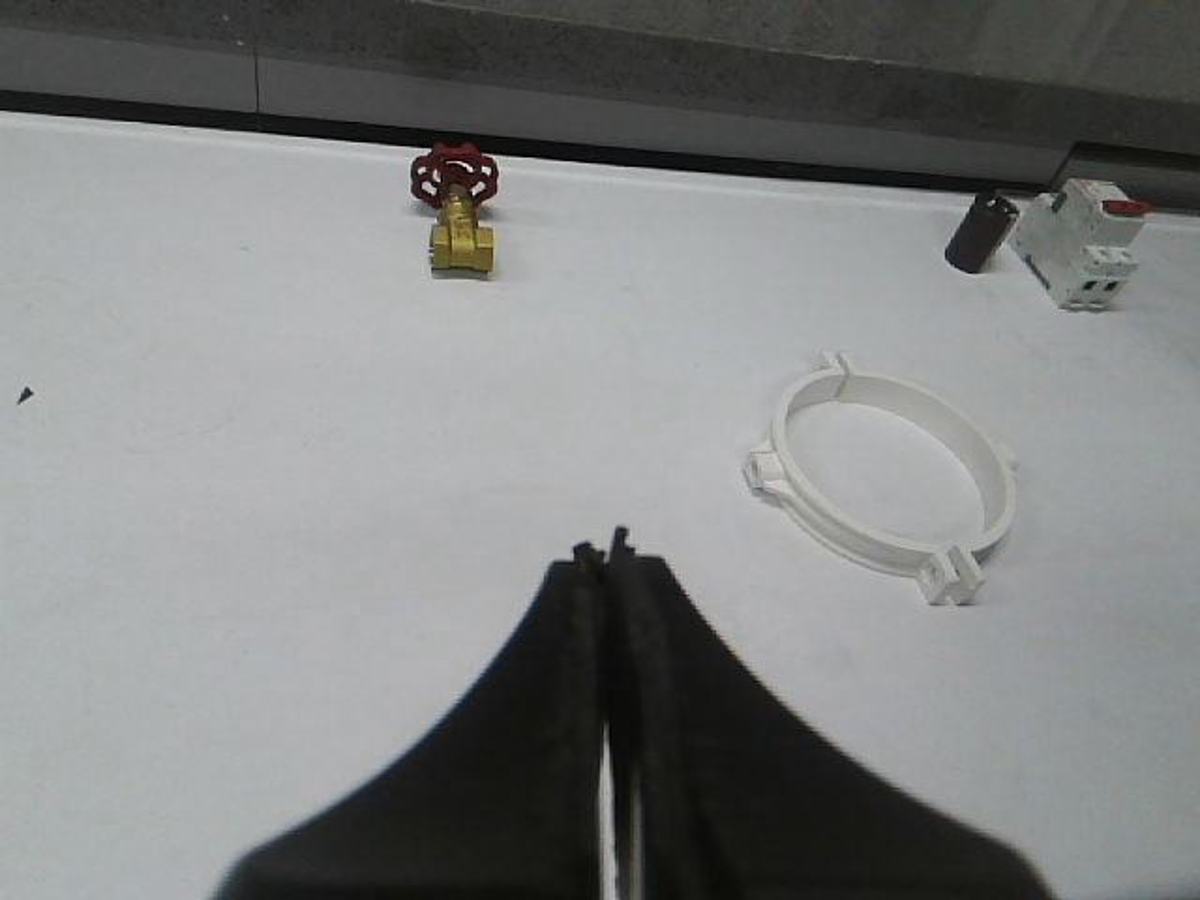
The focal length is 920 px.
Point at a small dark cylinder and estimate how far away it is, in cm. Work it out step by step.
Location: (989, 220)
Edge pixels: (959, 269), (1002, 197)
Span in the image = sqrt((1002 - 959)**2 + (269 - 197)**2) = 84 px
Real span ~ 5.3 cm
Distance = focal length * real span / span in the image = 920 * 5.3 / 84 = 58.0 cm
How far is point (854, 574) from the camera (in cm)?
43.0
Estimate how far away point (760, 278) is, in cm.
58.4
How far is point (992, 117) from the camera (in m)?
0.669
